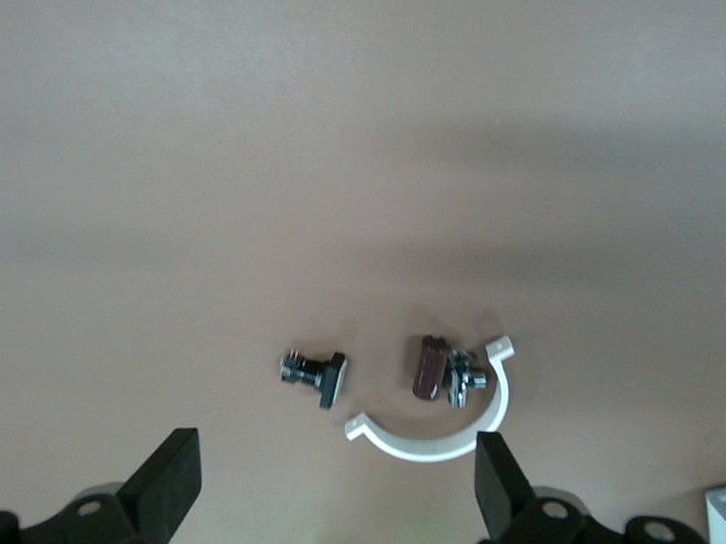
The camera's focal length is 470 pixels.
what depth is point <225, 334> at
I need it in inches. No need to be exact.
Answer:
19 in, roughly.
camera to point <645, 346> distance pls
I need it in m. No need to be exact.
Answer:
I'd estimate 0.47 m.
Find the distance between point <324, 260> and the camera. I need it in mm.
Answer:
About 449 mm from the camera.
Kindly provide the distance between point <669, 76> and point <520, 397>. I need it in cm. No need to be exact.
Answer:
It comes to 33 cm.
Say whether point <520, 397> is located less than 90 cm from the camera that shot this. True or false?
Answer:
true
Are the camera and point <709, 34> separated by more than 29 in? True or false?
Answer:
false
